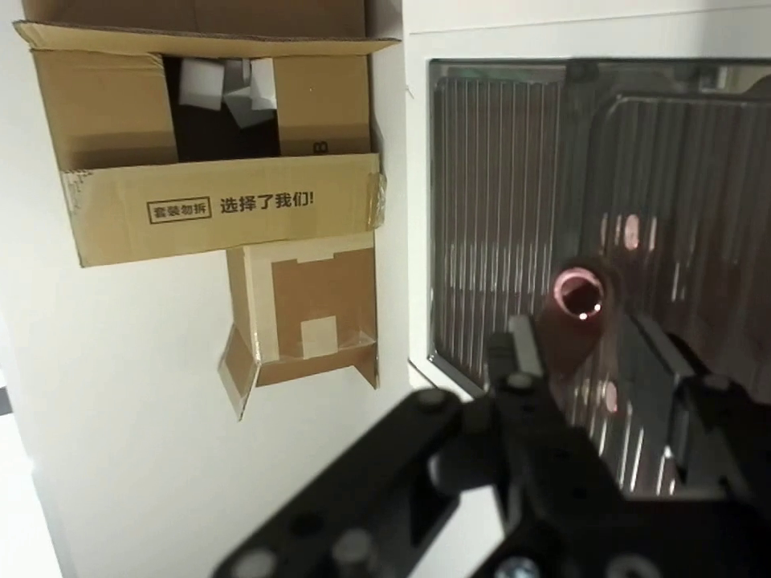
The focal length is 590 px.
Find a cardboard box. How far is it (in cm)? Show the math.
Location: (154, 209)
Endpoints: (51, 133), (369, 133)
Span in the image = 369 - 51 = 318 px
Physical span ≈ 57.3 cm
Depth = focal length × physical span / span in the image = 590 × 57.3 / 318 = 106.3 cm
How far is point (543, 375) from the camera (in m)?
0.13
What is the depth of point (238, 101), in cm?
124.1
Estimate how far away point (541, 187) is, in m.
0.30
